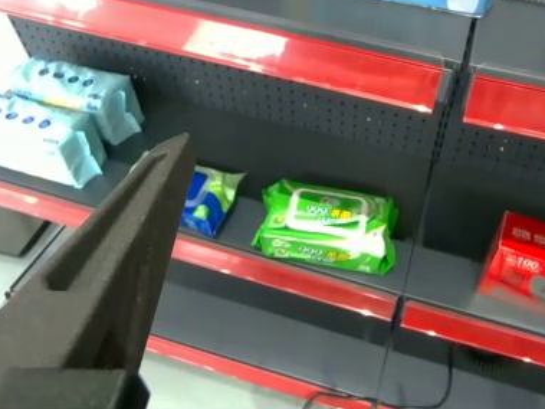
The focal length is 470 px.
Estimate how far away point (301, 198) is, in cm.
67.7
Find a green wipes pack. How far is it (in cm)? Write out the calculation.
Location: (324, 223)
Opposite edges: (265, 215), (390, 238)
Apparent size = sqrt((390 - 265)**2 + (238 - 215)**2) = 127 px
Actual size ~ 17.6 cm
Depth = focal length * actual size / apparent size = 470 * 17.6 / 127 = 65.1 cm
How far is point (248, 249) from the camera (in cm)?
67.2
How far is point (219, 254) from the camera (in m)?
0.674
